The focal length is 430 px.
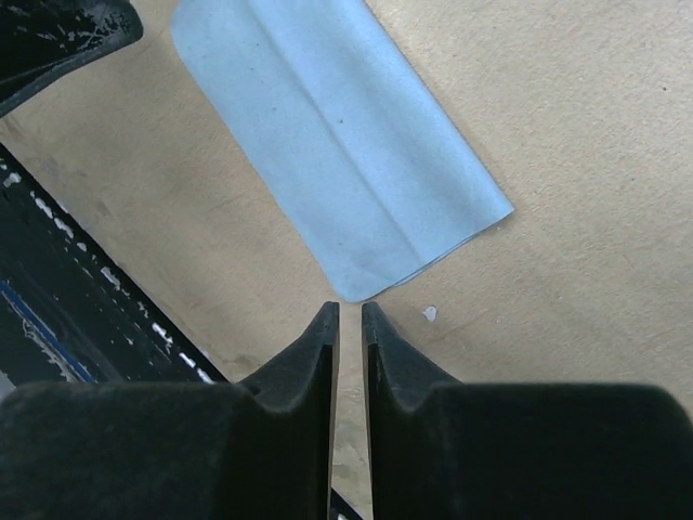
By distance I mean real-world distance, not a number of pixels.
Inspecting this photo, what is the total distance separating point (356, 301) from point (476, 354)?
0.050 m

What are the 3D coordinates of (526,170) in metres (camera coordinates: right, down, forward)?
(0.057, -0.031, 0.139)

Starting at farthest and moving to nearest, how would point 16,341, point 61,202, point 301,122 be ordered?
point 16,341 → point 61,202 → point 301,122

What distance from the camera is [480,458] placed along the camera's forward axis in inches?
1.22

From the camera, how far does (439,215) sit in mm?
150

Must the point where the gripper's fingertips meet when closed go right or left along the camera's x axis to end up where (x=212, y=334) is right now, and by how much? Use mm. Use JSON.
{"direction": "left", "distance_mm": 65}

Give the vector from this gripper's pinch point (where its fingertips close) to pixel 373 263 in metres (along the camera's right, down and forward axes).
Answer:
(0.009, -0.017, 0.014)

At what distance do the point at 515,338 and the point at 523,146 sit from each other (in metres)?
0.067

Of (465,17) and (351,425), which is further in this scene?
(351,425)

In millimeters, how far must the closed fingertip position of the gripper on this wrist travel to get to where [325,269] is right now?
28

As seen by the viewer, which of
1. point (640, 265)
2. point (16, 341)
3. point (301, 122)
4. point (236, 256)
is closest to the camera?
point (640, 265)

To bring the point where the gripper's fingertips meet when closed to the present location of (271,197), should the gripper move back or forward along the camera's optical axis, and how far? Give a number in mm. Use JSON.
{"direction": "forward", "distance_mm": 23}

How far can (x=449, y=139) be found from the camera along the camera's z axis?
14.2 cm

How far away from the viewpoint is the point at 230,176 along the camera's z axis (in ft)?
0.579

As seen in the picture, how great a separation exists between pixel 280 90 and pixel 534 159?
9.5cm

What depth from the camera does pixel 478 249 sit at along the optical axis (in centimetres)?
15.0

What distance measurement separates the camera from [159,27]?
0.562ft

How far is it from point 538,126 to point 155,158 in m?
0.156

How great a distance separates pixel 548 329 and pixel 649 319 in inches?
1.21

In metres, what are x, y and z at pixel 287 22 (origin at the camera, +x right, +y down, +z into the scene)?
(-0.024, -0.088, 0.153)

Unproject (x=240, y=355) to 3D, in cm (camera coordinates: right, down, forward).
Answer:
(-5.2, 4.2, 19.7)

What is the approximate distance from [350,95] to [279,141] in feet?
0.109

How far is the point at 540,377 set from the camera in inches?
6.03

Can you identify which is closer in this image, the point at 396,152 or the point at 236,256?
the point at 396,152

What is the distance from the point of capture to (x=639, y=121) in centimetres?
12.6

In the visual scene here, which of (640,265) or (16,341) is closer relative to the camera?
(640,265)

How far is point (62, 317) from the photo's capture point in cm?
22.6
